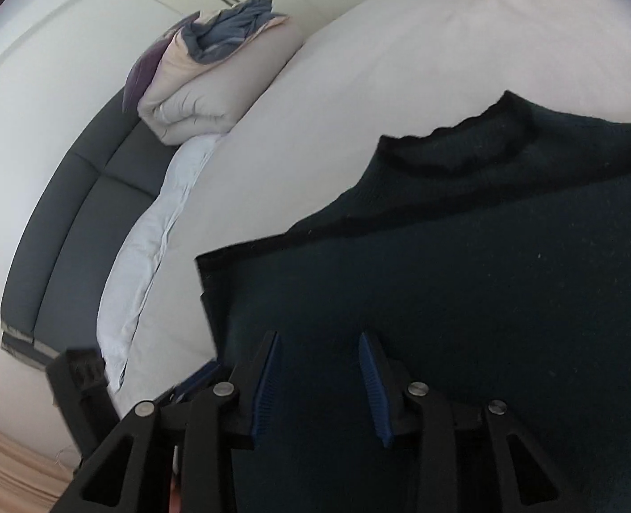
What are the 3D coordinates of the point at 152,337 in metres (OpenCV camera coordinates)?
(-0.326, 0.158, 0.466)

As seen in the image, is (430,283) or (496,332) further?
(430,283)

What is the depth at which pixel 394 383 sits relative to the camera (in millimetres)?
78

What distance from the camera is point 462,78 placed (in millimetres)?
165

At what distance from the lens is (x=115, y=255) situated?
1001 millimetres

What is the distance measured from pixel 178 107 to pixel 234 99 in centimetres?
26.0

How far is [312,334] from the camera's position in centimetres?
13.7

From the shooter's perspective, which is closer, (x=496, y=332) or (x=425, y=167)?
(x=496, y=332)

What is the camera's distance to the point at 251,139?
21.51 inches

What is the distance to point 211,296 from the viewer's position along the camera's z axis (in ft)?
0.72

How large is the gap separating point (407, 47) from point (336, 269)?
1.014 feet

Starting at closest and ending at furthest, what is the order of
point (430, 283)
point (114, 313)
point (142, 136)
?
point (430, 283)
point (114, 313)
point (142, 136)

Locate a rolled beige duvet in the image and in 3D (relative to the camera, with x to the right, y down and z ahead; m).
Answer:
(211,90), at (-0.378, -0.607, 0.821)

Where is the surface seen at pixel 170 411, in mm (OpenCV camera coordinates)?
(-43, 45, 64)

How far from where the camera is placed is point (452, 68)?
0.18 meters

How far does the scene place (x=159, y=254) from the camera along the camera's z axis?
0.82 meters

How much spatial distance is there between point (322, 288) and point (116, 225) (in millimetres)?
1293

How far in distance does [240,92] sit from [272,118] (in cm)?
52.6
